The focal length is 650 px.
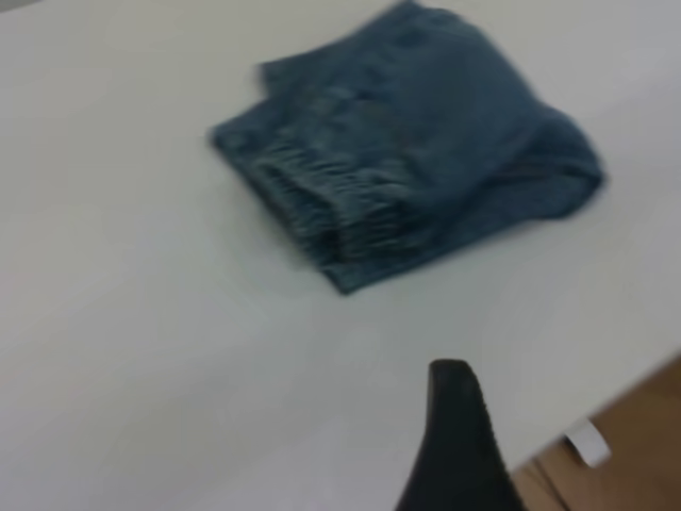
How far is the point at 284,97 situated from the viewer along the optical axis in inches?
22.51

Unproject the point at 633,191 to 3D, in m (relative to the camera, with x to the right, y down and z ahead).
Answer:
(0.247, -0.062, 0.568)

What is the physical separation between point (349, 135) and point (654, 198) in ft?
0.882

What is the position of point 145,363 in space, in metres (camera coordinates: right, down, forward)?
(-0.136, 0.068, 0.441)

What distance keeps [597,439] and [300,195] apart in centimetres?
114.1

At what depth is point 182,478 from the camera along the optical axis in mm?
403

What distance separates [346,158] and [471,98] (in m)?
0.117

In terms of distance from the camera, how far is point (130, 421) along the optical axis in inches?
16.49

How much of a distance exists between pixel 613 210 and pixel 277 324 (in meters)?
0.301

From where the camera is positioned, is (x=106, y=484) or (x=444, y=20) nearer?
(x=106, y=484)

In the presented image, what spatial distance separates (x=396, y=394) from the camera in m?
0.445

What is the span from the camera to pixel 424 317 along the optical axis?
0.477m

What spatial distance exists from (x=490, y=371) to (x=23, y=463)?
0.306 m

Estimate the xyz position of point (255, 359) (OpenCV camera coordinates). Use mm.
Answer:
(-63, 67, 449)

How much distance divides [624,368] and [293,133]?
0.314 meters

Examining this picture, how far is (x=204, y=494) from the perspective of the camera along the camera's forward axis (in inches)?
15.69

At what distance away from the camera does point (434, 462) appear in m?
0.091

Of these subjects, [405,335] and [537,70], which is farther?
[537,70]

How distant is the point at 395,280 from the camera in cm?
49.4

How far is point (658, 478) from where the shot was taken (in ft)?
4.467

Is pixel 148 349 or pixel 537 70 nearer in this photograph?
pixel 148 349
